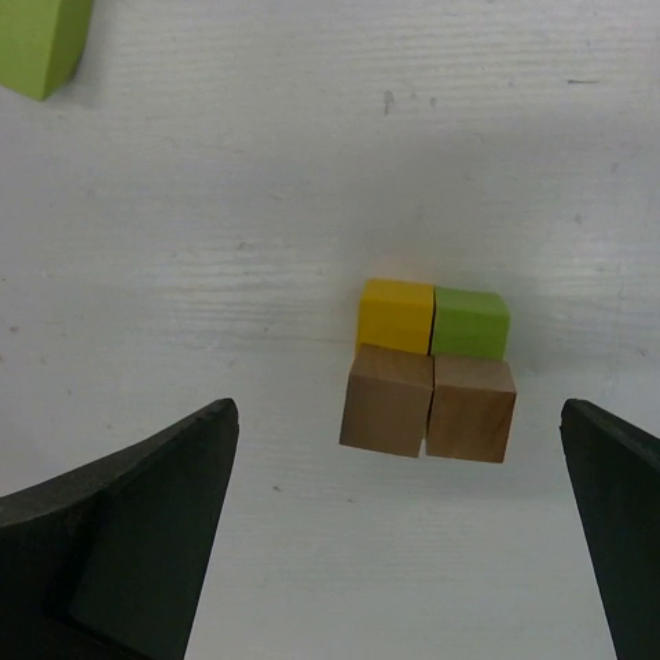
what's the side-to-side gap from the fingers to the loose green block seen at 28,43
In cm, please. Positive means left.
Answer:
11.1
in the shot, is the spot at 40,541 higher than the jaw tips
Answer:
no
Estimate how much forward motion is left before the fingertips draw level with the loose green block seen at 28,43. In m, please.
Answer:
0.086
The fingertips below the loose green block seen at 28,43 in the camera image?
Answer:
yes
